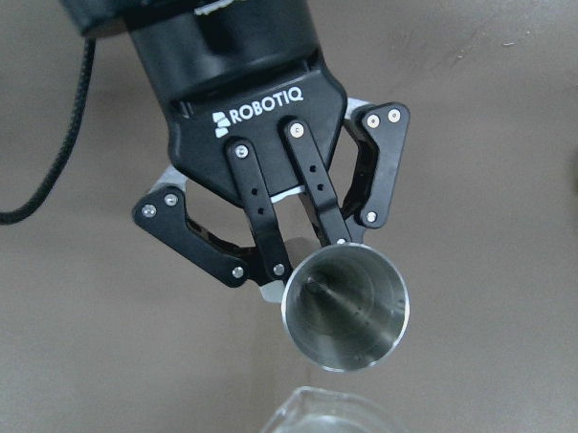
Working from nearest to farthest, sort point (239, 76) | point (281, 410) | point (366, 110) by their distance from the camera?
point (239, 76) → point (366, 110) → point (281, 410)

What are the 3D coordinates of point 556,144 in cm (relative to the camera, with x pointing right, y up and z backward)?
(23.5, 6.3, -38.8)

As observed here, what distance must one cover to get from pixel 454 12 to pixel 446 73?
0.198 feet

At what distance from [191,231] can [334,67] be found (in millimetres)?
264

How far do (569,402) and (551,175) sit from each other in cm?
18.9

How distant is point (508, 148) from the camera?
0.39 metres

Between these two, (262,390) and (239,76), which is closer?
(239,76)

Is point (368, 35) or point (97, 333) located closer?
point (97, 333)

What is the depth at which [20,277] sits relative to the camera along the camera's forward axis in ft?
1.18

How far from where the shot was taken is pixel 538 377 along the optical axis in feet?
1.17

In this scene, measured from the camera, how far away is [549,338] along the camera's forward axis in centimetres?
36.1

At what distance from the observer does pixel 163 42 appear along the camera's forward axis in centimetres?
16.1

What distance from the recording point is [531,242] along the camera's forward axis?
374 mm

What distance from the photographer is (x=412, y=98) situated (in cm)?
39.2

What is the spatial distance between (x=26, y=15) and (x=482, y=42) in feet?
1.35

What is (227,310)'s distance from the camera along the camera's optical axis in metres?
0.36

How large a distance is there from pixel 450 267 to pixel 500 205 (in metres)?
0.07

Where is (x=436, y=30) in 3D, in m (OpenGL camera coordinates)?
(0.134, 0.170, -0.404)

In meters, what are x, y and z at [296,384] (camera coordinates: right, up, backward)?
(0.006, -0.134, -0.351)

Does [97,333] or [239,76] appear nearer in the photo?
[239,76]

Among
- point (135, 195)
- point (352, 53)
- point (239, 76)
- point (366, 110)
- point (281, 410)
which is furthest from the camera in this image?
point (352, 53)

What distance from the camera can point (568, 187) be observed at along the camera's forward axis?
38.2cm

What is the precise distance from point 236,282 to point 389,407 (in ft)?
0.73
